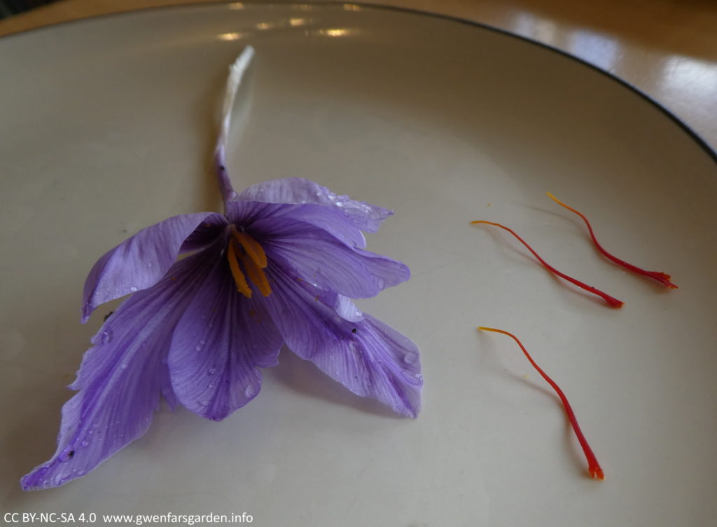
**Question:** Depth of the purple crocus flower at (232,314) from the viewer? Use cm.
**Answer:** I'd estimate 12.2 centimetres.

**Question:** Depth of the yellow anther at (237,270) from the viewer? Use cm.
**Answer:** I'd estimate 11.9 centimetres.

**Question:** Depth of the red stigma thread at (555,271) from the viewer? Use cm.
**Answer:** I'd estimate 14.2 centimetres.

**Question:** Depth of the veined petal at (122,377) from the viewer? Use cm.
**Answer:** I'd estimate 11.2 centimetres.

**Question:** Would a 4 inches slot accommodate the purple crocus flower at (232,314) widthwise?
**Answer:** Yes

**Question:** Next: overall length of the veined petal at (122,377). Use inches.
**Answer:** 1.8 inches.

